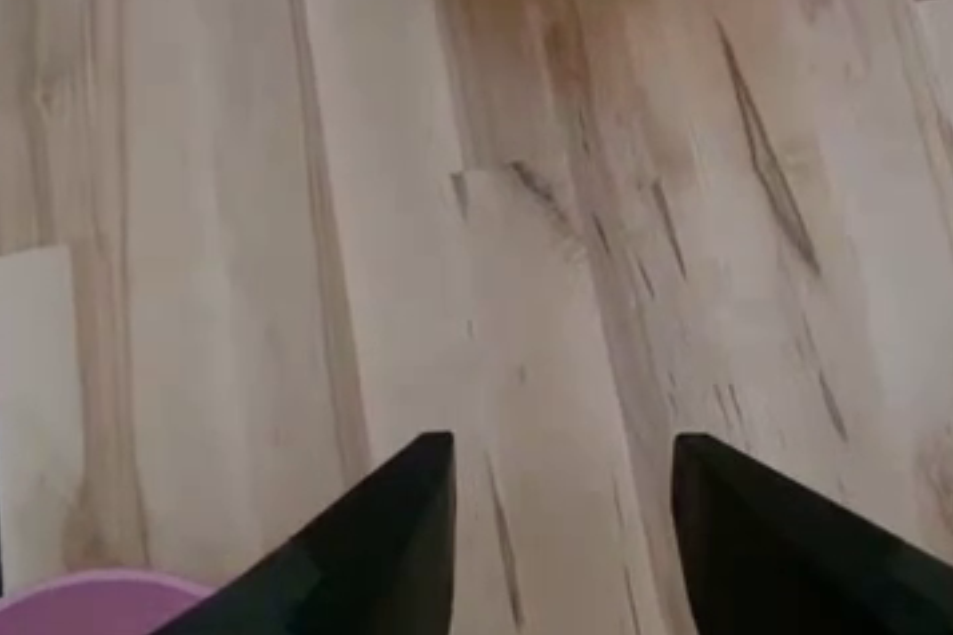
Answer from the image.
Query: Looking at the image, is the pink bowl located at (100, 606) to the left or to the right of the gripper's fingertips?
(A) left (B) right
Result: (A)
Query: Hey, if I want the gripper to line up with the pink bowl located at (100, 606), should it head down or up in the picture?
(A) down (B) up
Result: (A)
